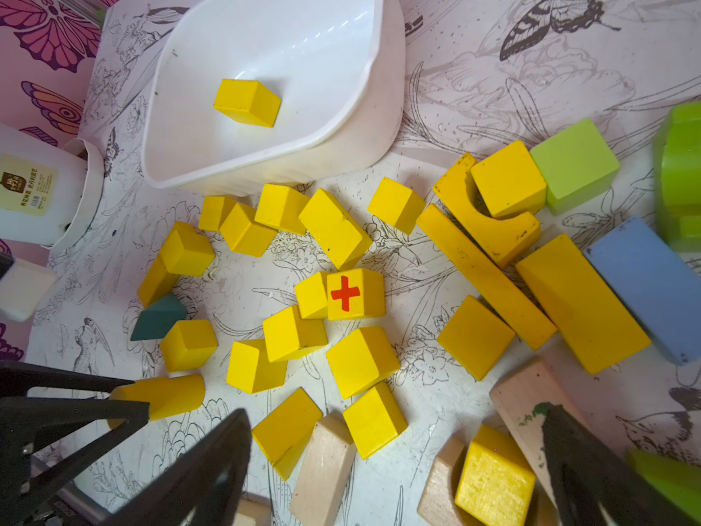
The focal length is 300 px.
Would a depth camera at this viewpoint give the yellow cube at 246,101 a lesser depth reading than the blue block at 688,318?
no
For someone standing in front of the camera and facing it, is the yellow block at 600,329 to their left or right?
left
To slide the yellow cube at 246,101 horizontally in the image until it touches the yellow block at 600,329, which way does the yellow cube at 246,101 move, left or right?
right
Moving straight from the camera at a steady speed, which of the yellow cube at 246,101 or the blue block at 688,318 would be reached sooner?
the blue block
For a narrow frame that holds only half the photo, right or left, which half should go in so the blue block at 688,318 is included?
right
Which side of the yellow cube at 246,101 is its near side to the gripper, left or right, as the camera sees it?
right
